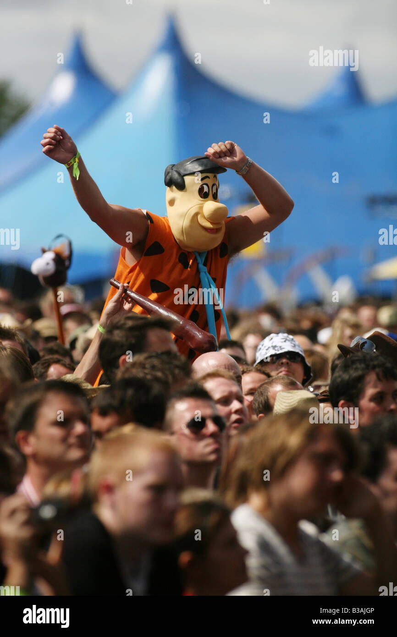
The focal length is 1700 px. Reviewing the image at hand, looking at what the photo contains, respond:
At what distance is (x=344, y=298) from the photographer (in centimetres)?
3512

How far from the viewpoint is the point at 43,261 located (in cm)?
1174

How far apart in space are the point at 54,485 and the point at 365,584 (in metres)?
0.88

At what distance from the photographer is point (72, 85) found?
4569 centimetres

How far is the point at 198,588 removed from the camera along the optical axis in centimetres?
417

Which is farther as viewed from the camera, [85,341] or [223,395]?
[85,341]

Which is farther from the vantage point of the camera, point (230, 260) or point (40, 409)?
point (230, 260)

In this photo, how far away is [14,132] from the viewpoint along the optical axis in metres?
42.0

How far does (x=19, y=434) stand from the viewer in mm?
5172

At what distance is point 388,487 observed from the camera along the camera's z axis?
16.2 ft

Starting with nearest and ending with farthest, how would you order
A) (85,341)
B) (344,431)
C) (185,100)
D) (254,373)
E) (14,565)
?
(14,565)
(344,431)
(254,373)
(85,341)
(185,100)

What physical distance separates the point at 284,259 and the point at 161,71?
16.7ft

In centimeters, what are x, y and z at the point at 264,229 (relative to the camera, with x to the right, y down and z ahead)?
(34, -46, 887)

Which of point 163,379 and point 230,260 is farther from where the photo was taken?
point 230,260

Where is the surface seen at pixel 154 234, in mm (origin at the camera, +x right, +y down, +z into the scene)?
(-216, -416, 8422)

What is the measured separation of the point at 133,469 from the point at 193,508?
0.59ft

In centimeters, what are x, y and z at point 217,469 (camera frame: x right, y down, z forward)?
(6, 49, 552)

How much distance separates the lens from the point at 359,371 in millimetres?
7211

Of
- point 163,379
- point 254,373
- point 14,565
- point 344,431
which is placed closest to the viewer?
point 14,565

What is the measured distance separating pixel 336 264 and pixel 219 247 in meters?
30.3

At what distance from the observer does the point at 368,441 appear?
506 centimetres

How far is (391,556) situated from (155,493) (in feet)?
3.14

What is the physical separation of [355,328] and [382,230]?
23.1 metres
